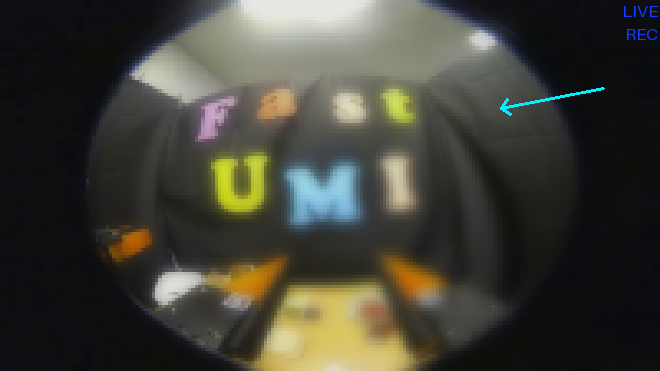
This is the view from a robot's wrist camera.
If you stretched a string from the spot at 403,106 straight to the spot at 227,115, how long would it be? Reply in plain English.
About 1088 mm, straight-line.

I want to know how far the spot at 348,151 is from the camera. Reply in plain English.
I'd estimate 803 mm.

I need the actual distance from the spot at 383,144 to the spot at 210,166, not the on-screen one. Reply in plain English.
Roughly 968 mm.

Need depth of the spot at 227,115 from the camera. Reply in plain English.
It's roughly 780 mm from the lens.

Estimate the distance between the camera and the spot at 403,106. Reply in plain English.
851 mm.

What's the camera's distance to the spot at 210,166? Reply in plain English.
Roughly 763 mm from the viewpoint.

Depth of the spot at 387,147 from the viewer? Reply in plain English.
The camera is 819 mm from the spot at 387,147.

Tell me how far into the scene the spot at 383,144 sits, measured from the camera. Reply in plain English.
Maybe 818 mm.

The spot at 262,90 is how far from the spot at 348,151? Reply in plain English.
Approximately 698 mm.

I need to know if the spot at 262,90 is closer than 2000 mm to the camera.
Yes.

